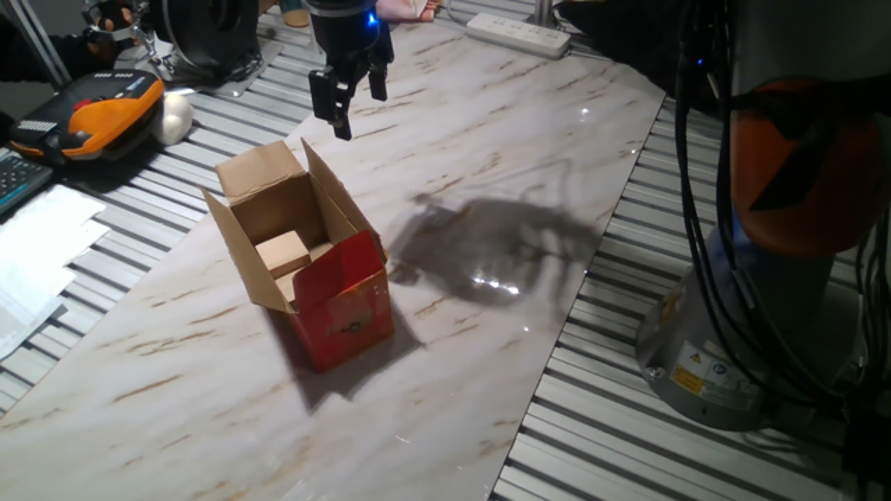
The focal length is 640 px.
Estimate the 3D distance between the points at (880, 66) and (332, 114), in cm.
53.1
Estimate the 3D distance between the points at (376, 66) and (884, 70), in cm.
53.4
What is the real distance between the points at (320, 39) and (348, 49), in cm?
3.4
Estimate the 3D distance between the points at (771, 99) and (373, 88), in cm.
51.5
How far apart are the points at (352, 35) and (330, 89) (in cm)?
6.5
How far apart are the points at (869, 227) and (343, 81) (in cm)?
55.1
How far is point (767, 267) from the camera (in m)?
0.54
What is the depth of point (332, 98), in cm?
73.7
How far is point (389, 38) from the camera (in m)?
0.81
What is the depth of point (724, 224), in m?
0.56
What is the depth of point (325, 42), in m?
0.72
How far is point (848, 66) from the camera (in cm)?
44.6
